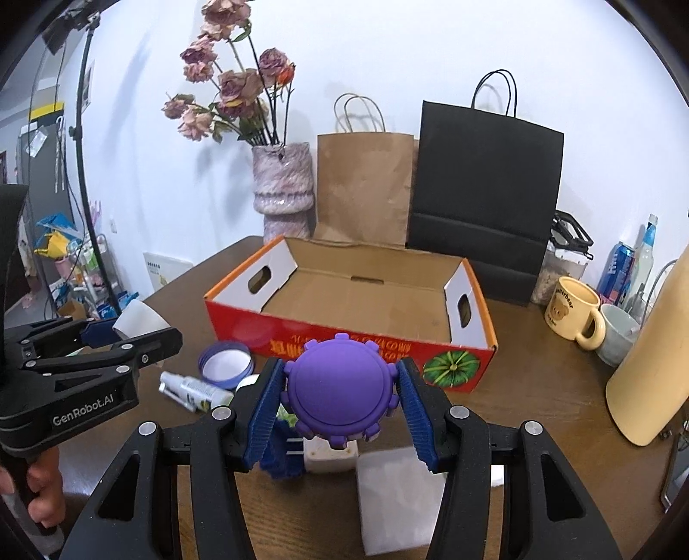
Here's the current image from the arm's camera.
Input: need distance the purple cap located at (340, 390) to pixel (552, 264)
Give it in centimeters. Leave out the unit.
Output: 47.3
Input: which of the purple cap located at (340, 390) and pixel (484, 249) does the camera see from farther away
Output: pixel (484, 249)
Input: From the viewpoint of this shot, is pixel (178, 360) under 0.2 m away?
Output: no
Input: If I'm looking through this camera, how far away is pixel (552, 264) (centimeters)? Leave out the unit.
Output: 36.4
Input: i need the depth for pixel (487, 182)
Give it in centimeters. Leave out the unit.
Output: 34.9
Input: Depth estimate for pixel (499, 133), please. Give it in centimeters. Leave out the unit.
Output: 30.4
